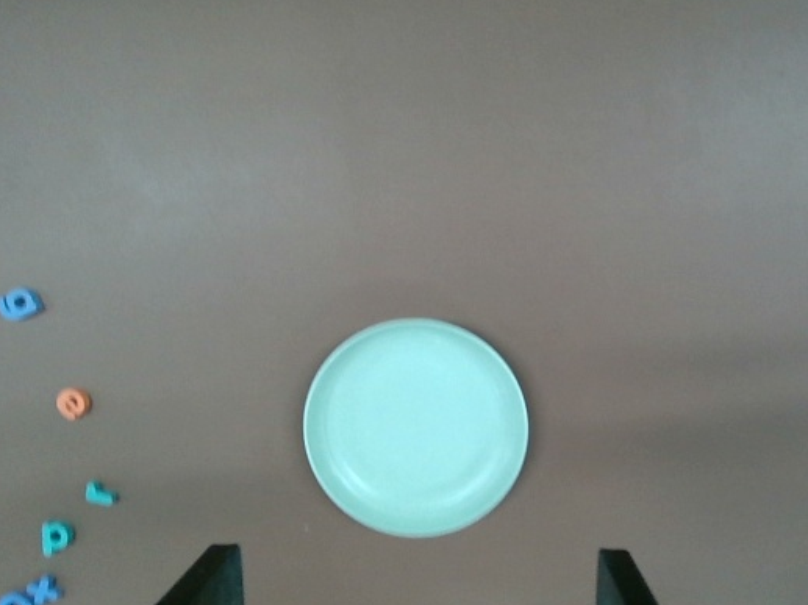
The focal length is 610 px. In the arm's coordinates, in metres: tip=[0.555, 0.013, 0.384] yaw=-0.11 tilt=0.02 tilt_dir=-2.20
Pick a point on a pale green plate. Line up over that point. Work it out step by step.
Pale green plate: pixel (414, 408)
Spot straight below the gripper: (453, 351)
Offset right in the image ≈ -0.036 m
Offset up in the image ≈ -0.053 m
Image right, in the arm's axes = (cos(yaw), sin(yaw)) = (cos(-0.11), sin(-0.11)) = (0.994, -0.110)
Image up, in the arm's axes = (-sin(yaw), cos(yaw)) = (0.110, 0.994)
Move = offset right × image right + offset up × image up = -0.036 × (0.994, -0.110) + (-0.053) × (0.110, 0.994) = (-0.042, -0.049) m
Goal = tip + move = (0.555, 0.013) + (-0.042, -0.049) = (0.513, -0.036) m
Distance to move = √((-0.042)² + (-0.049)²) = 0.065 m
Lined up before the move (within 0.02 m)? 0.065 ≥ 0.02, so no
